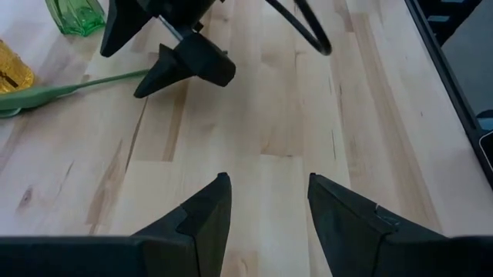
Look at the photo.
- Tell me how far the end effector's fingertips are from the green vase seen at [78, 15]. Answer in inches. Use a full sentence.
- The gap between the jaw tips and the green vase seen at [78, 15] is about 14.4 inches.
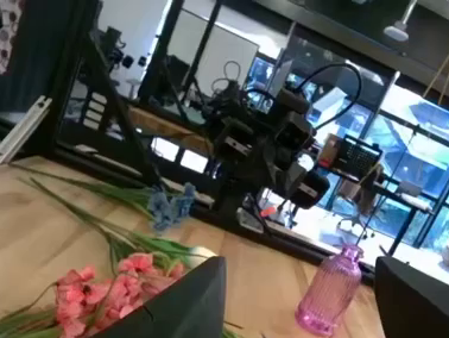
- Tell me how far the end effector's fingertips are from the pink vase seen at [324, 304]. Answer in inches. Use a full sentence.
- The gap between the jaw tips and the pink vase seen at [324, 304] is about 16.9 inches.
